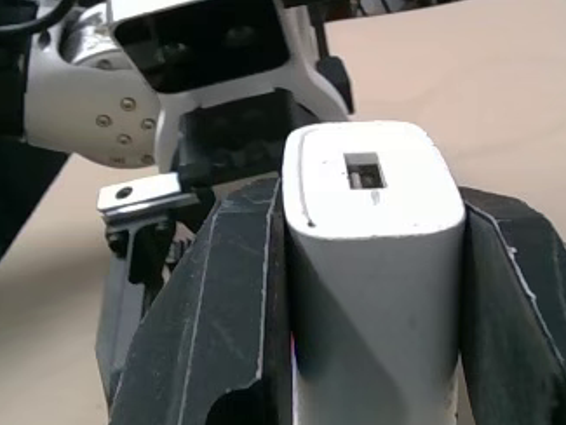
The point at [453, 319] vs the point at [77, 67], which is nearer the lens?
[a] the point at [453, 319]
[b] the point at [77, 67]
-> a
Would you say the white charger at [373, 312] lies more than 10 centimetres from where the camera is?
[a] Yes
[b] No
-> b
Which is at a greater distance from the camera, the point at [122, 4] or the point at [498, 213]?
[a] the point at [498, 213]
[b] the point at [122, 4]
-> b
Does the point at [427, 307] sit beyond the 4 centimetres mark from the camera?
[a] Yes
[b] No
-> a
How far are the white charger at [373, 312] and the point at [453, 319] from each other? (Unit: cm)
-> 1.1 centimetres
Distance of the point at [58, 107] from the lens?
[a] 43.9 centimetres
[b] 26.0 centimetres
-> b
